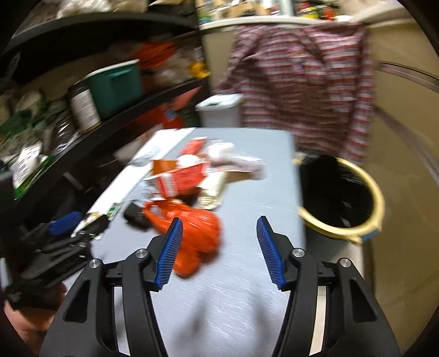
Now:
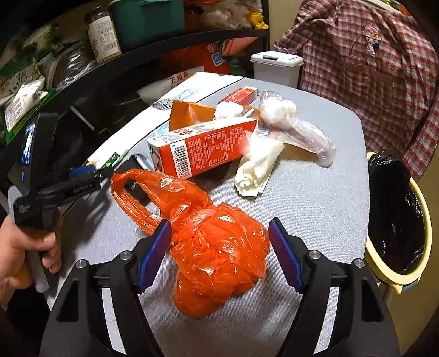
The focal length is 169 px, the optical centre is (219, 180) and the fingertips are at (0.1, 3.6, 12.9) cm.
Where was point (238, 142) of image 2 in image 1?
[196, 179]
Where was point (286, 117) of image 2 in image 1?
[225, 155]
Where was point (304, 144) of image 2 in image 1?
[240, 169]
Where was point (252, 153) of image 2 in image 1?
[206, 184]
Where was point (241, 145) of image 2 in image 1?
[199, 181]
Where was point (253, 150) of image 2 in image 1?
[207, 182]
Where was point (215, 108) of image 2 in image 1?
[177, 160]
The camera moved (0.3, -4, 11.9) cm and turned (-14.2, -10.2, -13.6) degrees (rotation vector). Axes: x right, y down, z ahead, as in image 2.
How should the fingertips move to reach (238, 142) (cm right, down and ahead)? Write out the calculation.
Same point in image 1: (196, 179)
Lens distortion: small
With the camera's turn undone = (196, 179) rotated by (14.2, 10.2, 13.6) degrees = (232, 135)
Parallax in y = 135 - 142 = -7 px, too small to triangulate
Depth: about 17.7 cm
Right of the camera = (x - centre x) * depth / focal length = (238 - 219) * 17.7 / 169 = 2.0 cm
Down from the camera = (y - centre y) * depth / focal length = (142 - 180) * 17.7 / 169 = -4.0 cm
From the fingertips = (right, down, depth) - fingertips = (2.0, -4.0, 17.7) - (0.1, 3.6, 12.9) = (1.9, -7.6, 4.8) cm
Is that point where the fingertips would close? no
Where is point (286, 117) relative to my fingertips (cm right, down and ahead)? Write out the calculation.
Same point in image 1: (225, 155)
Lens distortion: too large to triangulate
Depth: about 22.6 cm
Right of the camera: about 10.1 cm
Down from the camera: about -9.4 cm
From the fingertips = (right, down, depth) - fingertips = (10.1, -9.4, 22.6) - (0.1, 3.6, 12.9) = (10.0, -13.0, 9.7) cm
Is that point where the fingertips would close? no
